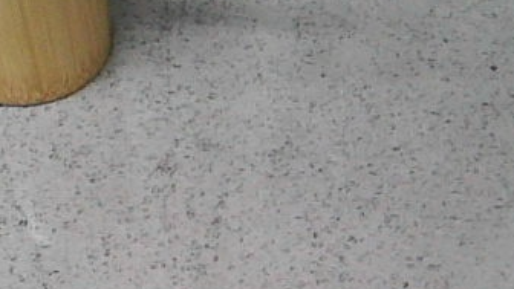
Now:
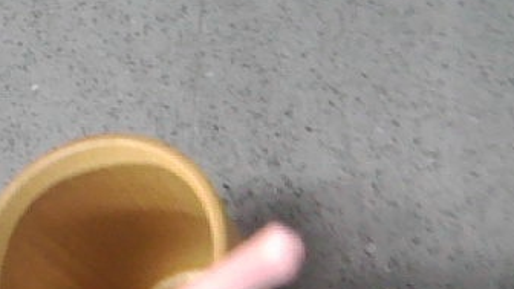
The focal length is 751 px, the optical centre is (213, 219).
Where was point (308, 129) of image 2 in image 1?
out of view
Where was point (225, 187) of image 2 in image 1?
out of view
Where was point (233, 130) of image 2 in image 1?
out of view
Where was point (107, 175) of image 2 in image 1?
out of view
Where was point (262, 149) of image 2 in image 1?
out of view
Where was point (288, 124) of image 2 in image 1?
out of view
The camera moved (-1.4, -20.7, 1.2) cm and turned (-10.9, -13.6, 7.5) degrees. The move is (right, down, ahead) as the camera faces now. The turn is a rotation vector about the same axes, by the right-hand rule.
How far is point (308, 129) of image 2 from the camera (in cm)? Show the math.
Match in image 1: out of view, so can't triangulate
Depth: about 37.3 cm
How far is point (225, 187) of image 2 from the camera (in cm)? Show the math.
Match in image 1: out of view, so can't triangulate
Depth: about 37.2 cm
